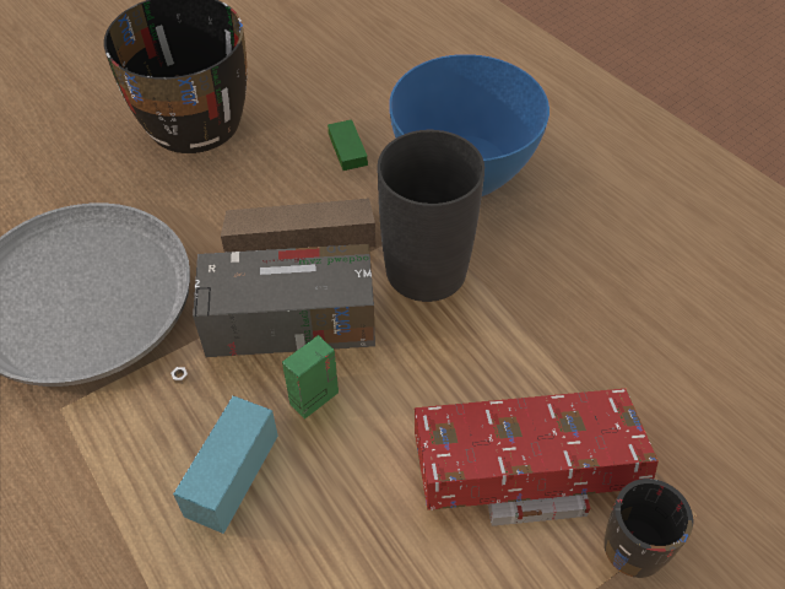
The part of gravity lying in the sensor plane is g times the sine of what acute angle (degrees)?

approximately 37°

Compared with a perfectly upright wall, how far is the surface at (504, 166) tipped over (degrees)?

approximately 10°

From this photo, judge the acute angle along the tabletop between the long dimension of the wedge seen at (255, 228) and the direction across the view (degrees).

approximately 7°

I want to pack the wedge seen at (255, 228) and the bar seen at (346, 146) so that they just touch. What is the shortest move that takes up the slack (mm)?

approximately 43 millimeters

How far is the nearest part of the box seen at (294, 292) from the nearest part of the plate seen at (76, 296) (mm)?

approximately 15 millimeters

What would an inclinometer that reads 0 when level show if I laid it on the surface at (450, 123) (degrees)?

approximately 59°

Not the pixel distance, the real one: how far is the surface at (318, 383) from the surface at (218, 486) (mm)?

approximately 119 millimeters

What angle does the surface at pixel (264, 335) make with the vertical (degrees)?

approximately 0°

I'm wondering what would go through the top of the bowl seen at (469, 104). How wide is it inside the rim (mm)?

approximately 155 millimeters

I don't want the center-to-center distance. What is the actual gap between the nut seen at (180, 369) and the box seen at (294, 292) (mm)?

approximately 21 millimeters

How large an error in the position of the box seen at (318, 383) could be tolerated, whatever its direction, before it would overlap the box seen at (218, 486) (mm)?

approximately 27 millimeters

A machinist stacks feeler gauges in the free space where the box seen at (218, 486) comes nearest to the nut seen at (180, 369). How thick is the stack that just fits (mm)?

approximately 67 millimeters

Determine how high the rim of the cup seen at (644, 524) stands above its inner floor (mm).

approximately 60 millimeters

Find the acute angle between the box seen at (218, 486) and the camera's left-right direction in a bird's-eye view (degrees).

approximately 67°

